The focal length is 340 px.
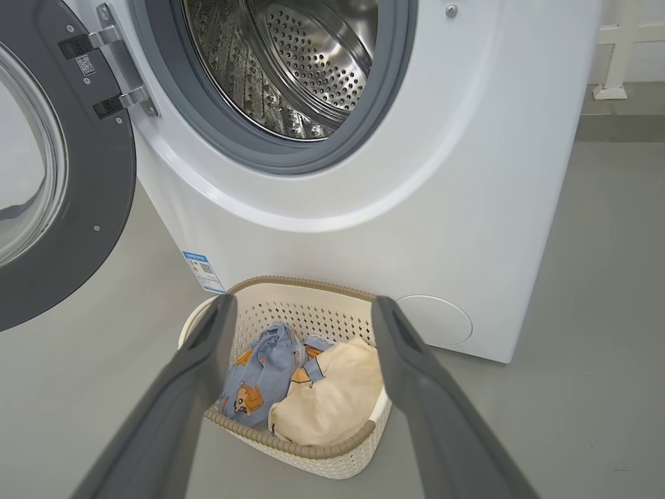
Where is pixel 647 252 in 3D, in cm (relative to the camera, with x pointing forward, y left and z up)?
(60.2, -51.8, -0.5)

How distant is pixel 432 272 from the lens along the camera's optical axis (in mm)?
412

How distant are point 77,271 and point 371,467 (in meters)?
0.453

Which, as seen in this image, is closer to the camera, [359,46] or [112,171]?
[112,171]

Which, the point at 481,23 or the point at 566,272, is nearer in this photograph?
the point at 481,23

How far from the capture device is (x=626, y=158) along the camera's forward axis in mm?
831

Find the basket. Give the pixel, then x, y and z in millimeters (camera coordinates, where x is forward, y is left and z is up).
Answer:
(321, 312), at (520, 17, -96)

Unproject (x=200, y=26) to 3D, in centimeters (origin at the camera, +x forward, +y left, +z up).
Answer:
(41.6, 16.9, 28.8)

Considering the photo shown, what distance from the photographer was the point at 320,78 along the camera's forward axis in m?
0.629

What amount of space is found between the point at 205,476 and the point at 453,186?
464 millimetres

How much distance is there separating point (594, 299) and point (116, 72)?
0.737m

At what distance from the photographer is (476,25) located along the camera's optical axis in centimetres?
26.0

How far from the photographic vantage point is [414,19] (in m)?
0.276

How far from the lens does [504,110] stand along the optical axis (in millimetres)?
278

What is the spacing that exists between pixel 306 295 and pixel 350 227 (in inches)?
5.89

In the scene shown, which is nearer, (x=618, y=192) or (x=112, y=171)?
(x=112, y=171)

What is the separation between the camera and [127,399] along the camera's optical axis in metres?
0.533

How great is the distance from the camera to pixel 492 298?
39.9 cm
